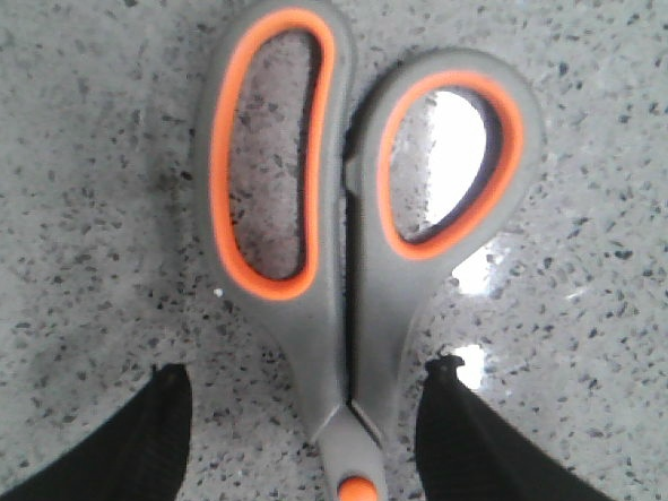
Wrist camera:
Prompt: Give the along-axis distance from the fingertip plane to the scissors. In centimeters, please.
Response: 2.5

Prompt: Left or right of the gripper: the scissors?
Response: right

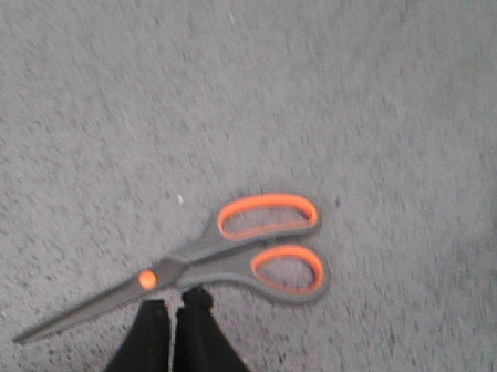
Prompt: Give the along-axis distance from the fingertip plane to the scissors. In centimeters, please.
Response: 20.9

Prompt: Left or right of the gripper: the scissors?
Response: right

